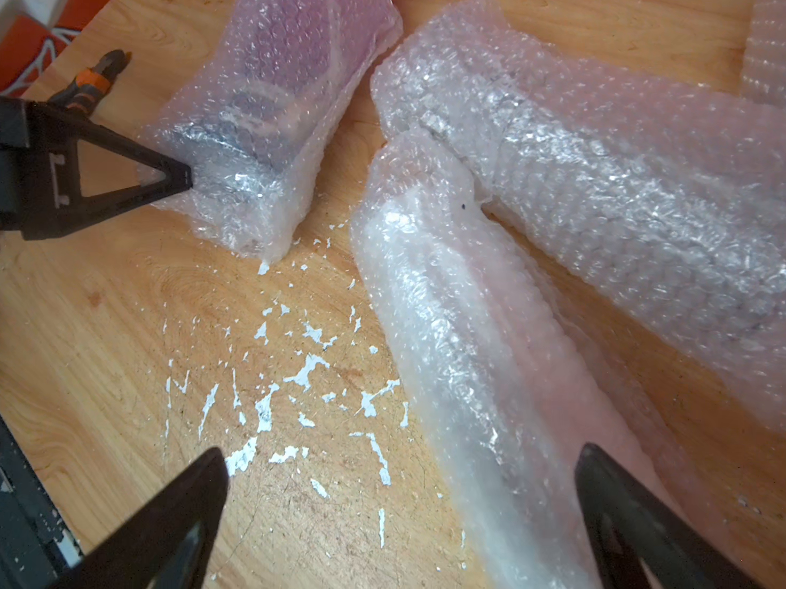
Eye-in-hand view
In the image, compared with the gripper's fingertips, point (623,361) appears higher.
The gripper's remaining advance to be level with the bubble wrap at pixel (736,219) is 2.9 inches.
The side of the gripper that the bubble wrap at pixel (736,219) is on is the right.
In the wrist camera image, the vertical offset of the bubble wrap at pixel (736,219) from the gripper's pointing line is 1.5 inches up.
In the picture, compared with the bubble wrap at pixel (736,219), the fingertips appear lower.
